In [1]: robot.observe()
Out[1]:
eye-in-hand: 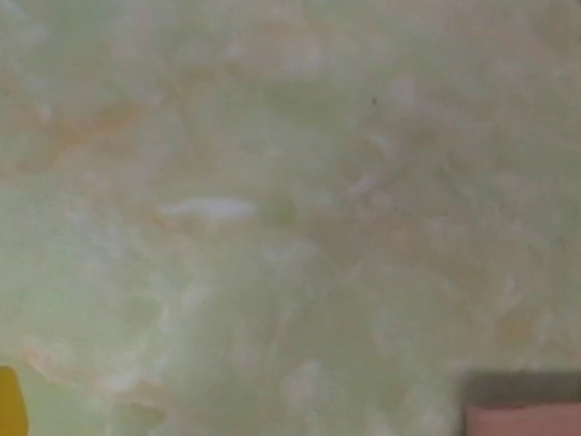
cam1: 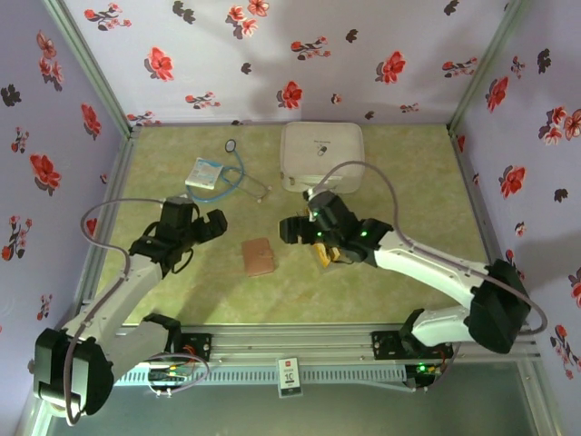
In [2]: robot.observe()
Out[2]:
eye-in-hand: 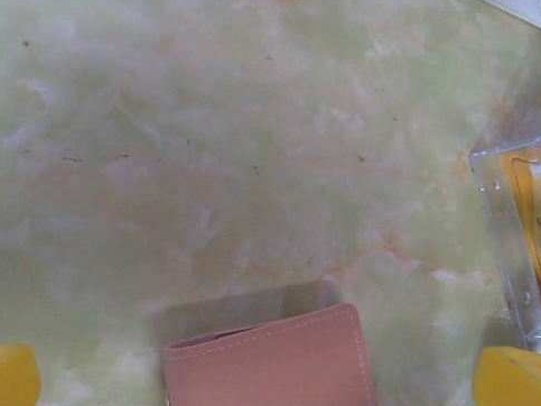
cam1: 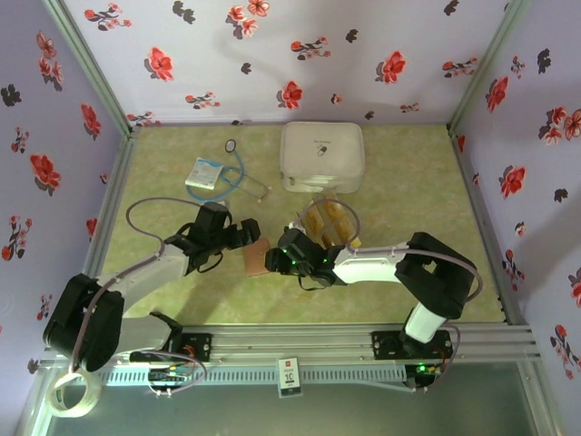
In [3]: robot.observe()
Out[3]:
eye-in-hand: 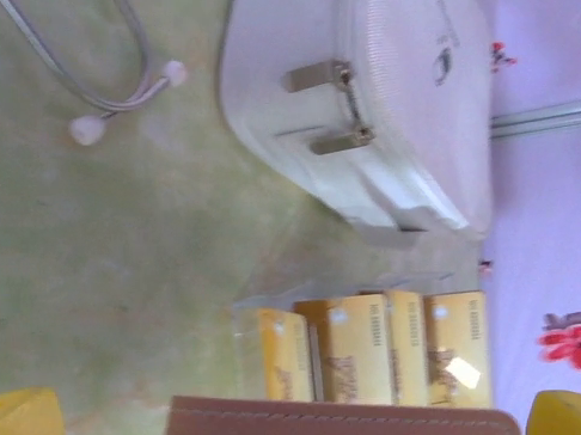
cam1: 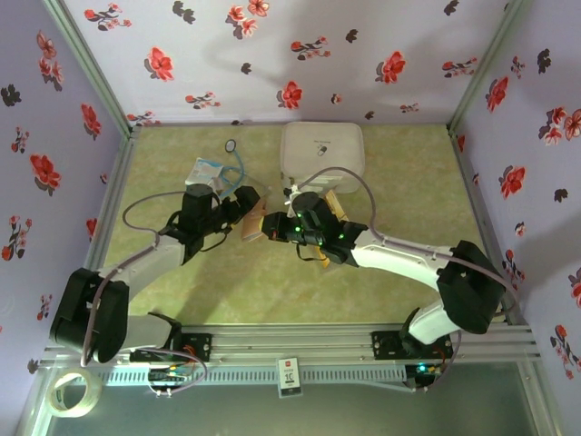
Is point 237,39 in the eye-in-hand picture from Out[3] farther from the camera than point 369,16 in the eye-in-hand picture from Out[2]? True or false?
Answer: True.
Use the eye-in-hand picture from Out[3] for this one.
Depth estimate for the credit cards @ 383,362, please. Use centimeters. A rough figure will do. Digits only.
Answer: 27
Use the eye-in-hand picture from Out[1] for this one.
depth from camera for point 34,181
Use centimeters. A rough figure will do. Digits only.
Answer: 19
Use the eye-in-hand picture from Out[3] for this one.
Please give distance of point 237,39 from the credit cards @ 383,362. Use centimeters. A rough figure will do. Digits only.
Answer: 21
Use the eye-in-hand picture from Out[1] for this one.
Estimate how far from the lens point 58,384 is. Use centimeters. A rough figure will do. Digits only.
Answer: 19
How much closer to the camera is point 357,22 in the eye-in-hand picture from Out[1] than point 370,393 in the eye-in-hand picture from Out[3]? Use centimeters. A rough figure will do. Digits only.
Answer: 4
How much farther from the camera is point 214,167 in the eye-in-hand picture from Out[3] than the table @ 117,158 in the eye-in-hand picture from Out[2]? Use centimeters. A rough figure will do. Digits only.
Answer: 12
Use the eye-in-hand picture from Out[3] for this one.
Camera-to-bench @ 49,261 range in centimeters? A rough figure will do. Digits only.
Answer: 19
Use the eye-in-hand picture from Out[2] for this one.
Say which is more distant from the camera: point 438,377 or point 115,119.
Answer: point 438,377
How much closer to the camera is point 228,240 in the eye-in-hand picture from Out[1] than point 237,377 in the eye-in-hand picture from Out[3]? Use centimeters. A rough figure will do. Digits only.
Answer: 6
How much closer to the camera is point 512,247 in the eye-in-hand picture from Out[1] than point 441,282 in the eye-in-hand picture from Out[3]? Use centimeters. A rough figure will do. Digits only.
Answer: 6
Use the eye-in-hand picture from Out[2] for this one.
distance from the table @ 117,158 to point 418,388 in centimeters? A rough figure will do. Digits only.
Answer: 16
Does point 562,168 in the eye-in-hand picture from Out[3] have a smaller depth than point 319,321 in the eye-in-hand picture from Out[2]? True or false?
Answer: False.
